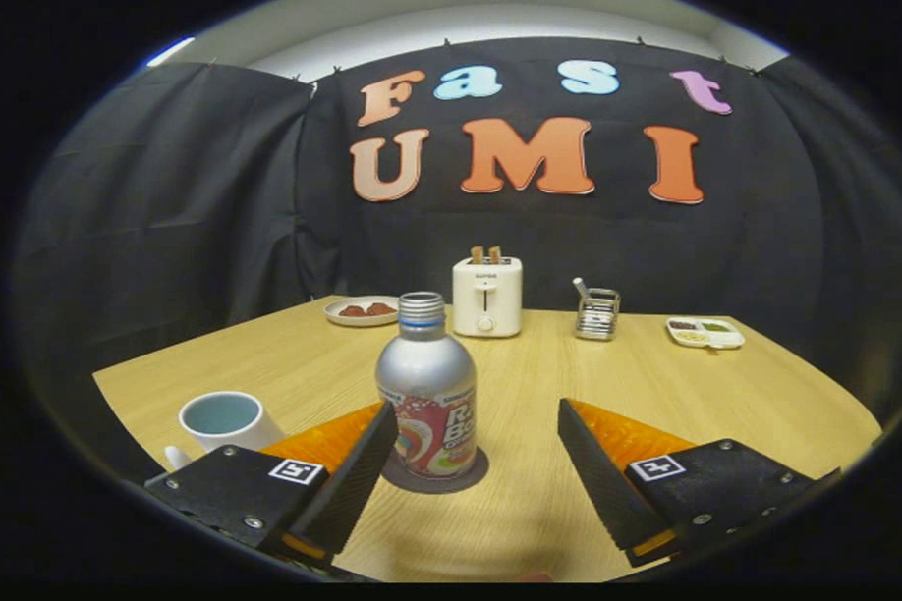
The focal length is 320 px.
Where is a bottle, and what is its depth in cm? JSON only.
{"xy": [425, 369], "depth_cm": 19.3}
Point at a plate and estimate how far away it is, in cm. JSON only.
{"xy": [377, 320], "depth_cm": 70.5}
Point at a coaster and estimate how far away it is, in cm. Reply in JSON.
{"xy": [400, 477], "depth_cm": 22.6}
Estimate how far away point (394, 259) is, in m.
1.051
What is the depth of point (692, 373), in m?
0.397
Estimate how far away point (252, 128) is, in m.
0.882
